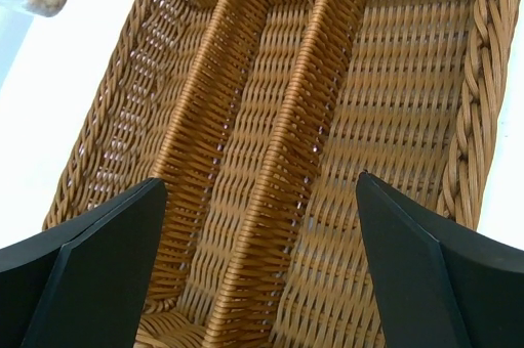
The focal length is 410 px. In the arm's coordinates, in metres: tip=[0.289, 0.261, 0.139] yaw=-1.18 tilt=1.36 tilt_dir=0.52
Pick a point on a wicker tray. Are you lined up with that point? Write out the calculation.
Wicker tray: at (275, 75)
Spot straight below the gripper: (365, 235)
Offset right in the image ≈ -0.056 m
Offset up in the image ≈ 0.127 m
Image right, in the arm's axes = (cos(yaw), sin(yaw)) = (cos(-1.18), sin(-1.18)) = (0.381, -0.925)
Image up, in the arm's axes = (-sin(yaw), cos(yaw)) = (0.925, 0.381)
Move = offset right × image right + offset up × image up = -0.056 × (0.381, -0.925) + 0.127 × (0.925, 0.381) = (0.096, 0.100) m
Goal = tip + move = (0.289, 0.261) + (0.096, 0.100) = (0.385, 0.361) m
Length of the move = √(0.096² + 0.100²) = 0.139 m
Lined up (within 0.02 m)? 0.139 ≥ 0.02, so no
